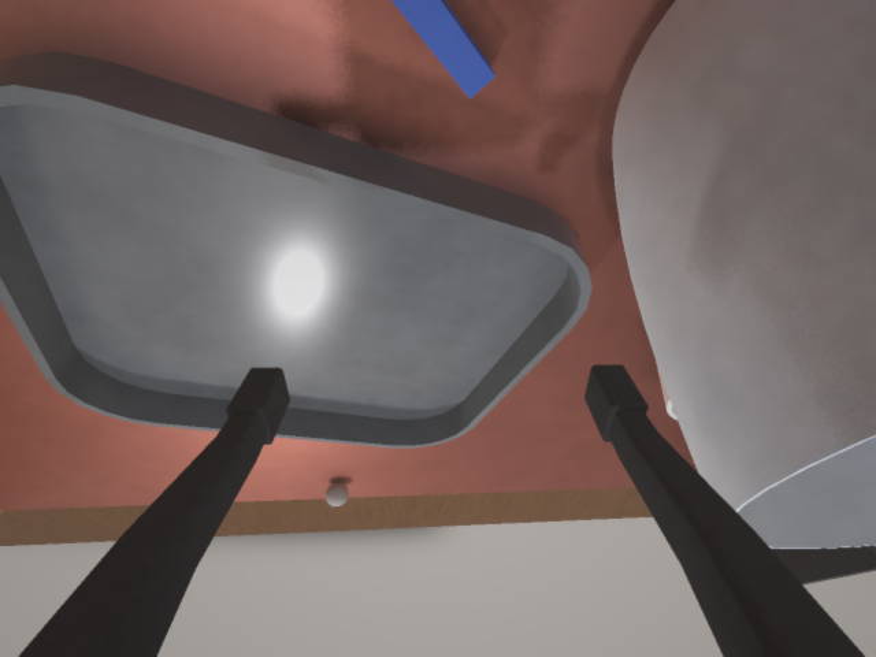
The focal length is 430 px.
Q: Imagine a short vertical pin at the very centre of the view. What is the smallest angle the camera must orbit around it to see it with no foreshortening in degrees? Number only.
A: 38
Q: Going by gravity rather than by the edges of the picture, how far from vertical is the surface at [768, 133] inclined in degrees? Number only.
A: 5
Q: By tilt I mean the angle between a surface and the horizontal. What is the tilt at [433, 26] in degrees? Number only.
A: 0
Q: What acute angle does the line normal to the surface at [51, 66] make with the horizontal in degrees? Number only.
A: 0
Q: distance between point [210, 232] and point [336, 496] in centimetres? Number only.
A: 40.3
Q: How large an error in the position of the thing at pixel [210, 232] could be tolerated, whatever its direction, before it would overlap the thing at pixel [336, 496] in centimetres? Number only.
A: 17.9
